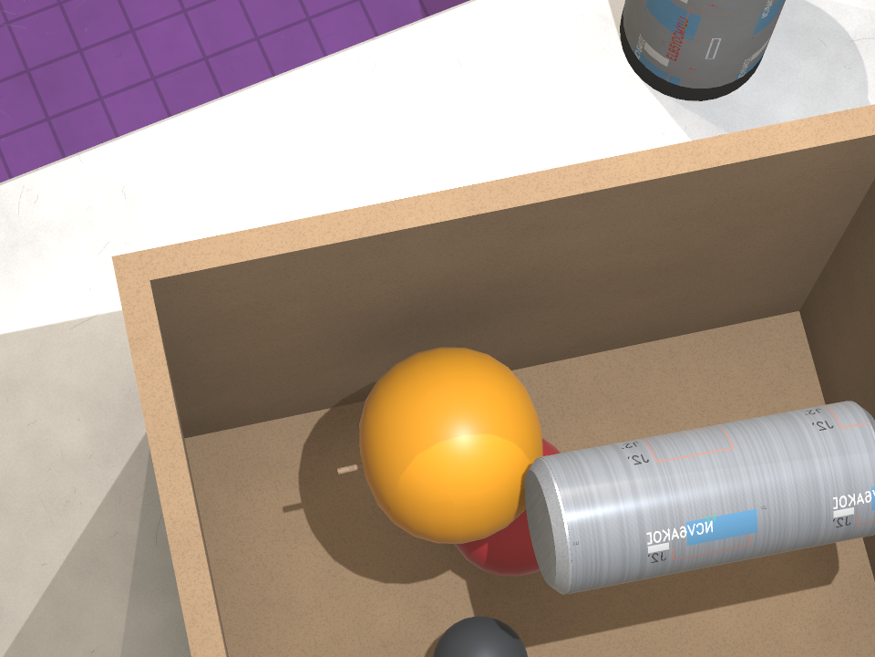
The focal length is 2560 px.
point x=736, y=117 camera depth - 117 centimetres
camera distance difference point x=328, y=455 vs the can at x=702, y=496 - 15 centimetres
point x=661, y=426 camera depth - 112 centimetres
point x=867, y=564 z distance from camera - 110 centimetres
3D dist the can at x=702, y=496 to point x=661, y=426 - 16 centimetres
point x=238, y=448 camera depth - 111 centimetres
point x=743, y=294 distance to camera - 109 centimetres
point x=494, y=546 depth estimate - 105 centimetres
